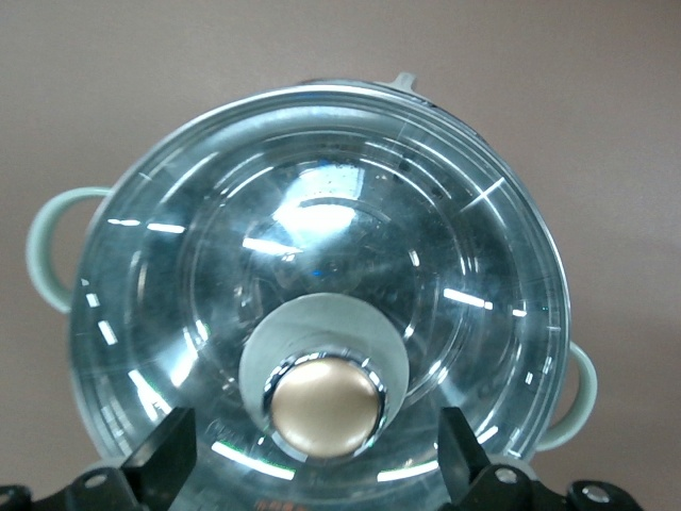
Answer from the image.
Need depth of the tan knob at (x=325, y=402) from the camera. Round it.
around 0.14 metres

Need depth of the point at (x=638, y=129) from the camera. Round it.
around 0.32 metres

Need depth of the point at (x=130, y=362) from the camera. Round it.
around 0.21 metres

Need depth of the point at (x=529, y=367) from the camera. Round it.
around 0.21 metres

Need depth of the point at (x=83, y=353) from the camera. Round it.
around 0.20 metres

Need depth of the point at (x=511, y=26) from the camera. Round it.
around 0.31 metres

